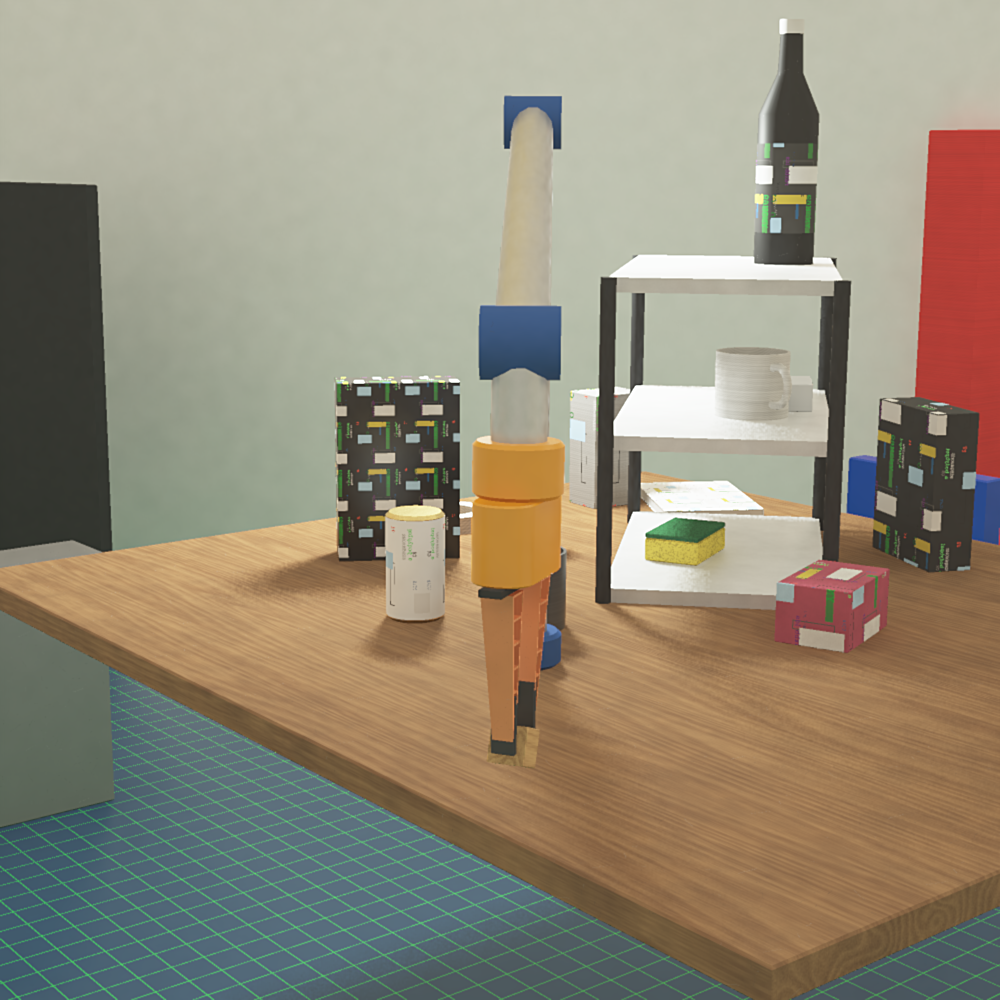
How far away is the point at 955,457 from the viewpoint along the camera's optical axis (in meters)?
2.107

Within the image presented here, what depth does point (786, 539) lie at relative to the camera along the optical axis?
7.326ft

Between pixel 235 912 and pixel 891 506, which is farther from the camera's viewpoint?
pixel 235 912

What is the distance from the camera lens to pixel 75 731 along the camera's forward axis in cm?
341.2

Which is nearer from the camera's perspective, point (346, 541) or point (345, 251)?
point (346, 541)

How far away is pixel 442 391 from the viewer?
2146mm

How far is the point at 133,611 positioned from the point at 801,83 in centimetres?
103.6

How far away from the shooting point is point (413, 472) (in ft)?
7.091

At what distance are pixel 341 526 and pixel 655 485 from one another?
2.059 ft

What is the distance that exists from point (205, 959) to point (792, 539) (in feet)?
4.137

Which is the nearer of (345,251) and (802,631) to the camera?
(802,631)

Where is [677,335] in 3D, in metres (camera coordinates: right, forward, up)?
(0.552, 5.262, 0.511)

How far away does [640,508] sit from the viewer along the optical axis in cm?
251.2

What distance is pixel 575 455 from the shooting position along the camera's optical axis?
252.9 cm

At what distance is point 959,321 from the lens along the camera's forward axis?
5.095m

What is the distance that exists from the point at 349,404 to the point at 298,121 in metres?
3.267

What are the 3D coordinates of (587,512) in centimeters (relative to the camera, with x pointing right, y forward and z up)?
(12.8, 248.2, -1.8)
